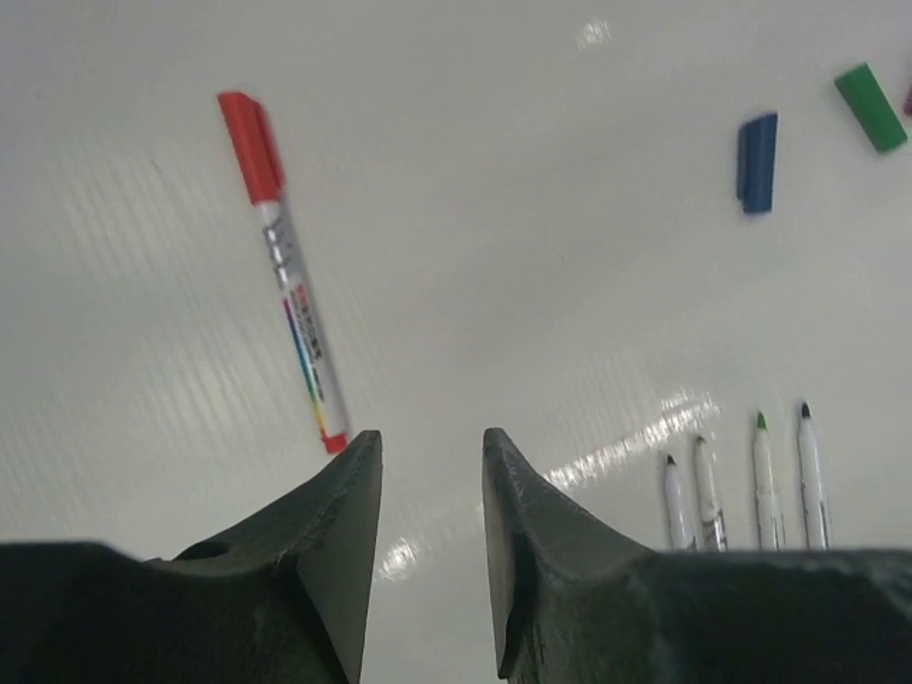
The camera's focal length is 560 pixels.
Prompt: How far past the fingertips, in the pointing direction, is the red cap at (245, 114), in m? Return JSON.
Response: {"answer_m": 0.119}

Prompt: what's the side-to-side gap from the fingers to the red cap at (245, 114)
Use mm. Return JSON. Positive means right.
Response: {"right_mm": -71}

